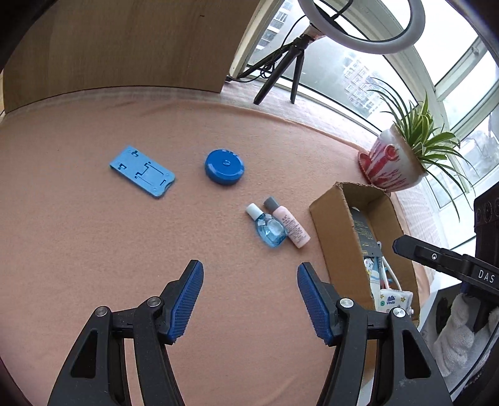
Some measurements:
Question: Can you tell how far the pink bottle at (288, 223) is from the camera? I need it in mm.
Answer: About 224 millimetres

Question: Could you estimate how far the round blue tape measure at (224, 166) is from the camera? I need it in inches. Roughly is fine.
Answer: About 9 inches

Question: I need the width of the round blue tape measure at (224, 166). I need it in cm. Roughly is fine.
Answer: About 5 centimetres

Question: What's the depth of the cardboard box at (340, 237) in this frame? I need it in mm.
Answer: About 217 millimetres

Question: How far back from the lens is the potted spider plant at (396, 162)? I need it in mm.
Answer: About 327 millimetres

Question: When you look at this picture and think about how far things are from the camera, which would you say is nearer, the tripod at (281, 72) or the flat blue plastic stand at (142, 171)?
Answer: The flat blue plastic stand

